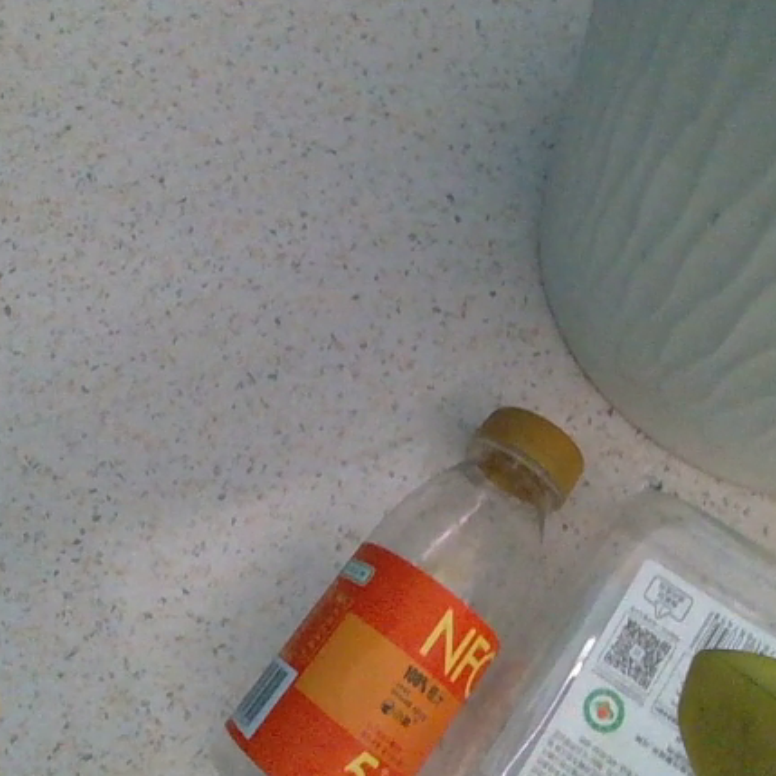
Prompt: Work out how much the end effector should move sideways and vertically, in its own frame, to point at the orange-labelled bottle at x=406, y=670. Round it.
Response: It's 0.02 m right and 0.09 m down in the gripper's frame.

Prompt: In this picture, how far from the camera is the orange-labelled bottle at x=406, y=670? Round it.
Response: Around 0.21 m.

